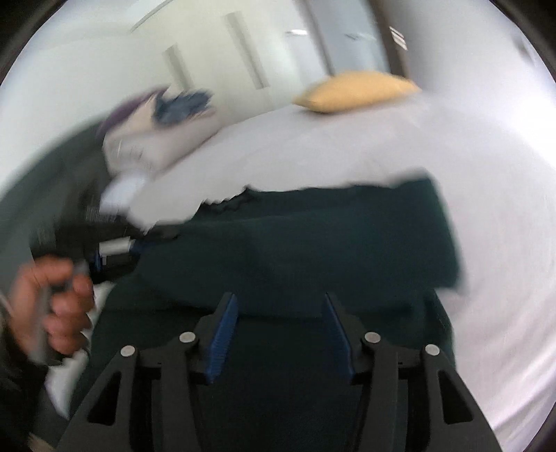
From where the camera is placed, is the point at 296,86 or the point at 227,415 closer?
the point at 227,415

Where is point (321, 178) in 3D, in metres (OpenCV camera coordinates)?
(0.065, -0.095, 0.308)

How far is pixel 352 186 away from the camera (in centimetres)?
25.6

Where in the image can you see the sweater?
[313,236]

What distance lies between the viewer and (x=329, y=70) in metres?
1.921

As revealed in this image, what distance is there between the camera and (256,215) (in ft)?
0.946

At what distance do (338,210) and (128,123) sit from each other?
123.2 cm

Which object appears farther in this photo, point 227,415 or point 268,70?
point 268,70

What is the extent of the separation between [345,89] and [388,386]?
2.326 ft

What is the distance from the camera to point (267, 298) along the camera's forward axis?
6.82 inches

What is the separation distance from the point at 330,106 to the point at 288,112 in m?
0.426

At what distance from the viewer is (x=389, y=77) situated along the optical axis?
479 mm

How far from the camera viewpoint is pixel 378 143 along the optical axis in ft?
1.093

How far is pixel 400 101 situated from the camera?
49.3 centimetres

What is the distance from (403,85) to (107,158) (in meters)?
1.672

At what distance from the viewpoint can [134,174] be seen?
0.999 metres

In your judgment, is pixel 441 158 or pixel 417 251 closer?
pixel 417 251

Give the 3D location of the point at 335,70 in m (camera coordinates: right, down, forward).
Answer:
(0.807, -2.427, 2.206)
